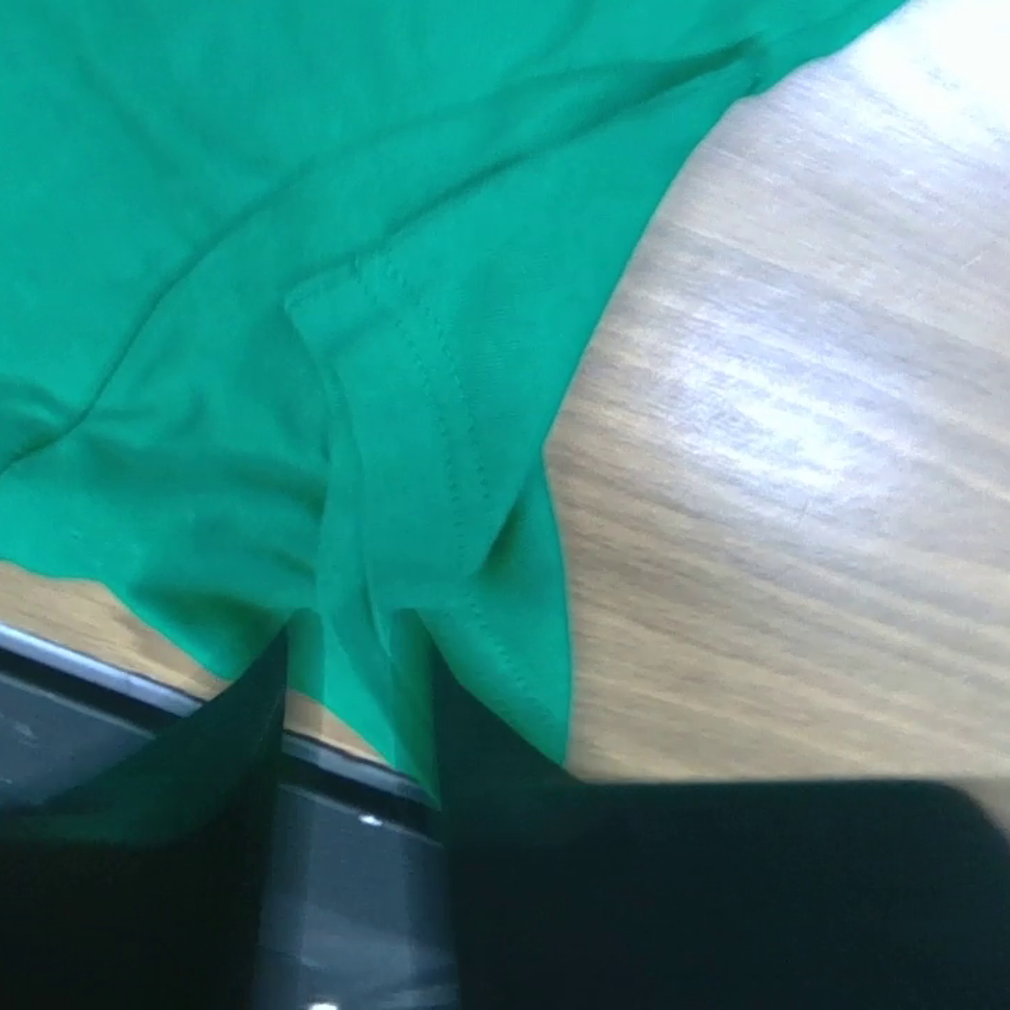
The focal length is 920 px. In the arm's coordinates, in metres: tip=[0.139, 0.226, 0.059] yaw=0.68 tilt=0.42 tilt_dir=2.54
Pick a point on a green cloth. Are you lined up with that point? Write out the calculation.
Green cloth: at (114, 278)
Spot straight below the gripper: (388, 525)
Offset right in the image ~ -0.055 m
Offset up in the image ~ 0.047 m
Image right, in the arm's axes = (cos(yaw), sin(yaw)) = (cos(0.68), sin(0.68)) = (0.778, 0.629)
Image up, in the arm's axes = (-sin(yaw), cos(yaw)) = (-0.629, 0.778)
Move = offset right * image right + offset up * image up = -0.055 * (0.778, 0.629) + 0.047 * (-0.629, 0.778) = (-0.072, 0.002) m
Target = tip + move = (0.139, 0.226) + (-0.072, 0.002) = (0.067, 0.228) m
Length of the move = sqrt((-0.072)**2 + 0.002**2) = 0.072 m
Lined up (within 0.02 m)? 0.072 >= 0.02, so no
